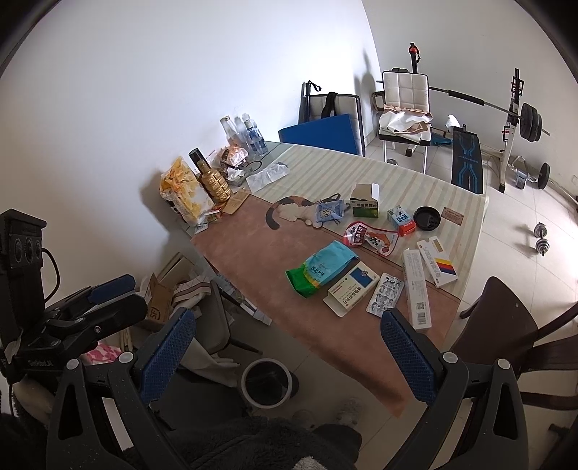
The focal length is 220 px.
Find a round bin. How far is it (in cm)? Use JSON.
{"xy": [267, 378], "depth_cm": 95.3}
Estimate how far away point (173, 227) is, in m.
1.046
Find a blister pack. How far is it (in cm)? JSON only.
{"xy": [385, 294], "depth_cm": 50.6}
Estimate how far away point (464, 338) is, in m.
0.540
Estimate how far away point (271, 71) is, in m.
1.018
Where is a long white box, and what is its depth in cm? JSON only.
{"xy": [415, 289], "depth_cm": 45.8}
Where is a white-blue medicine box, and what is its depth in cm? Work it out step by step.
Position in the image: (352, 289)
Endpoints: (330, 308), (371, 269)
Size in the image = √((371 - 330)² + (308 - 269)²) = 57 px
Real size ≈ 14.6 cm
Depth = focal length × real size / size in the image = 220 × 14.6 / 57 = 56.4 cm
